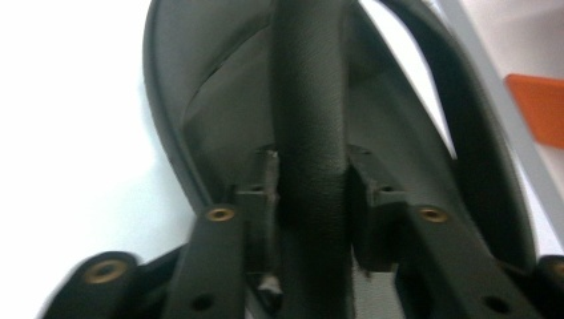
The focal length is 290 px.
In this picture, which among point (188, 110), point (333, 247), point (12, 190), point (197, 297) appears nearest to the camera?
point (197, 297)

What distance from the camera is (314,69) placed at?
0.084 metres

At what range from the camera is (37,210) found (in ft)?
0.413

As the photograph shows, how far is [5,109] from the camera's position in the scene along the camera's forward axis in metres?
0.133

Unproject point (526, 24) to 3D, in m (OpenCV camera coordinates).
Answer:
(0.142, -0.079, 0.167)

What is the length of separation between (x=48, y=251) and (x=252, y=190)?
0.108m

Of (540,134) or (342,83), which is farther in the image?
(540,134)

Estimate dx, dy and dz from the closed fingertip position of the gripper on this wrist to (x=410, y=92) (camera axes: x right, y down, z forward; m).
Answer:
(0.047, -0.037, 0.013)

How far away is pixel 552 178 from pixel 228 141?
6.43 inches

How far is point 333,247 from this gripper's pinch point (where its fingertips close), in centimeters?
3.5

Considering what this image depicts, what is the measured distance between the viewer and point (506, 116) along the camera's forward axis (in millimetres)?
156

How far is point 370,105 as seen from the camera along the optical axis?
12.1cm

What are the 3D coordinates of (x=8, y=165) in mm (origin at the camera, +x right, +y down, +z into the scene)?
(-122, 3, 128)

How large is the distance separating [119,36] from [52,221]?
0.308ft

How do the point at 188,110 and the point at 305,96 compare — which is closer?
the point at 305,96

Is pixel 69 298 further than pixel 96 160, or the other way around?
pixel 96 160

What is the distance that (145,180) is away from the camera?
13.4 cm

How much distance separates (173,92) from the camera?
0.105m

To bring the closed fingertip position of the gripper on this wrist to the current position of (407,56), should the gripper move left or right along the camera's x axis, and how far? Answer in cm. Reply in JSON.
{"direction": "right", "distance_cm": 6.2}

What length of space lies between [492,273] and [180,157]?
3.57 inches

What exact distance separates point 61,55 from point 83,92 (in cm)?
2.3

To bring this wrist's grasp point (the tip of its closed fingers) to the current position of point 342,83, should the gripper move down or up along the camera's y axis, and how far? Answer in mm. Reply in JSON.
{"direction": "up", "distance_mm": 30}

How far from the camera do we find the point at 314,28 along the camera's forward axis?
0.084 m

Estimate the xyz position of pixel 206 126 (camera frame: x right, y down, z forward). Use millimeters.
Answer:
(-27, -12, 104)

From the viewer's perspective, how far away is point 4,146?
12.9 centimetres

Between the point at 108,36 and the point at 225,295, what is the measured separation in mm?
151

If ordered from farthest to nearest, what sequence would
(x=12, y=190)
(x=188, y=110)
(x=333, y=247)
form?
(x=12, y=190)
(x=188, y=110)
(x=333, y=247)
